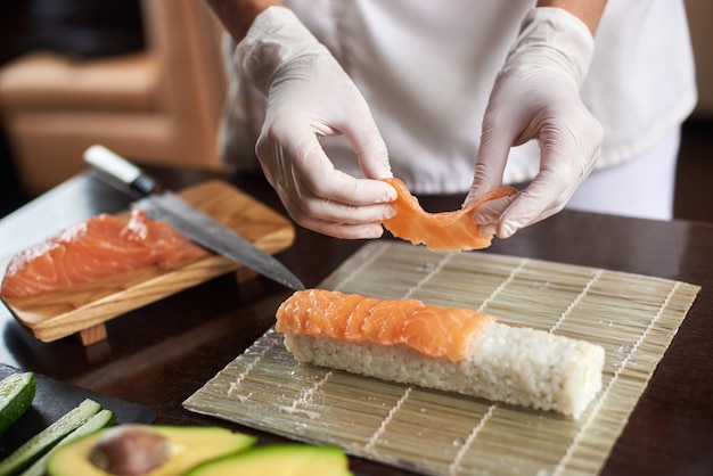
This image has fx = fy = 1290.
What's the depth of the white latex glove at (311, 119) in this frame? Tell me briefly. Somewhere near 820 mm.
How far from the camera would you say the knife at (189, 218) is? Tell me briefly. Somewhere near 938 mm.
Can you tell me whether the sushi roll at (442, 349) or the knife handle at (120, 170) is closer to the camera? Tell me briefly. Should be the sushi roll.
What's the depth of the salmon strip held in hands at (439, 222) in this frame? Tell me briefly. Approximately 794 mm.
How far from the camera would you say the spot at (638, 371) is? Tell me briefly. Depth: 736 mm.
